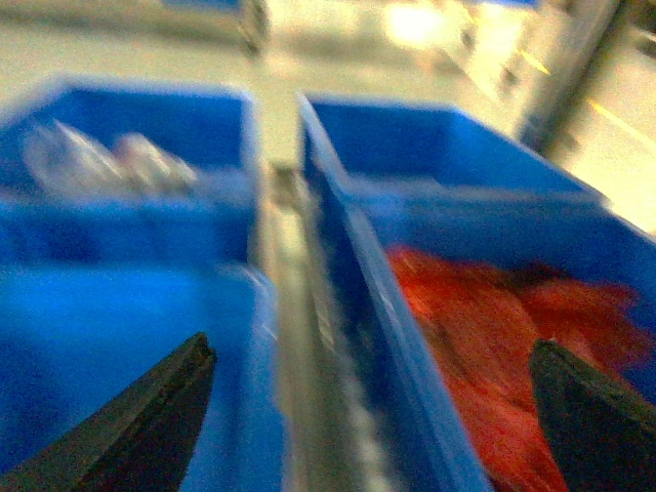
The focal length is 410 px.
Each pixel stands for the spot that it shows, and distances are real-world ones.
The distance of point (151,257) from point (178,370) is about 39 cm.
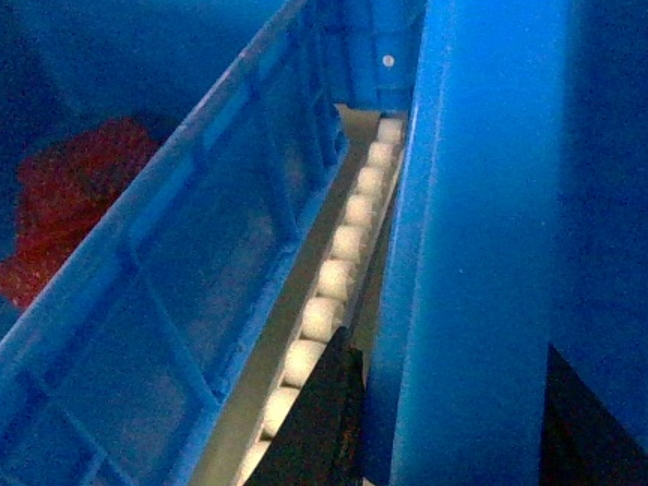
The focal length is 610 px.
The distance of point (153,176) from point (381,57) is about 30 cm.
